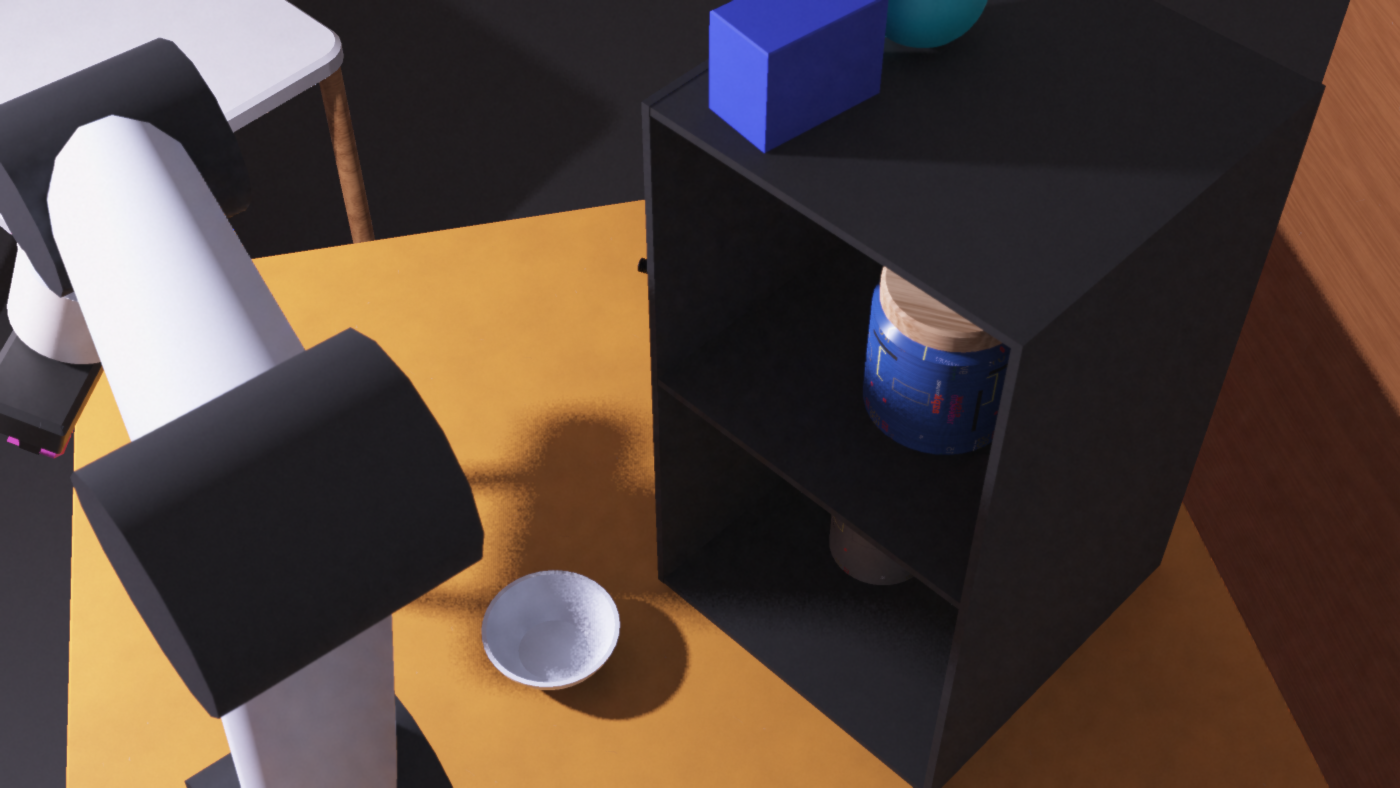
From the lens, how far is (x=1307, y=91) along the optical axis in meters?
0.853

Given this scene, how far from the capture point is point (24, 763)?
73.96 inches

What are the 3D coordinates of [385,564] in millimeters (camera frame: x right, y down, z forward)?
(-111, 60, 602)

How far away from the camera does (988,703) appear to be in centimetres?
102.8

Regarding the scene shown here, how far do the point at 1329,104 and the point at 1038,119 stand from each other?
0.765m

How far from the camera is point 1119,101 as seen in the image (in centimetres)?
84.9

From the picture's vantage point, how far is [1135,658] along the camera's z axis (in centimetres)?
111.7

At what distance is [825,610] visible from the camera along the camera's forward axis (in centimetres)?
113.6

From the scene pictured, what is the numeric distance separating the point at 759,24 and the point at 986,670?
1.332 feet

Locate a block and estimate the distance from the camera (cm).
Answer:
(793, 63), 79.4 cm

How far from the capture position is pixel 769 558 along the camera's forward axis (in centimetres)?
116.3

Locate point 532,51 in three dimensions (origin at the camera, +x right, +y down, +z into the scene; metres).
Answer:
(-0.265, -0.542, 2.705)

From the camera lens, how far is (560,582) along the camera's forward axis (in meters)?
1.128

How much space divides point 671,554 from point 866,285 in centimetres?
23.1

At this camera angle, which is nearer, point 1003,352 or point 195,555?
point 195,555

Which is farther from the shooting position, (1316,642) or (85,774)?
(1316,642)

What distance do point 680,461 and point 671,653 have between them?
135mm

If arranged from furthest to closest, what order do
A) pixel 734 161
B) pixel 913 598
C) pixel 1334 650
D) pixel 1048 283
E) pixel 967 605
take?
pixel 1334 650, pixel 913 598, pixel 967 605, pixel 734 161, pixel 1048 283
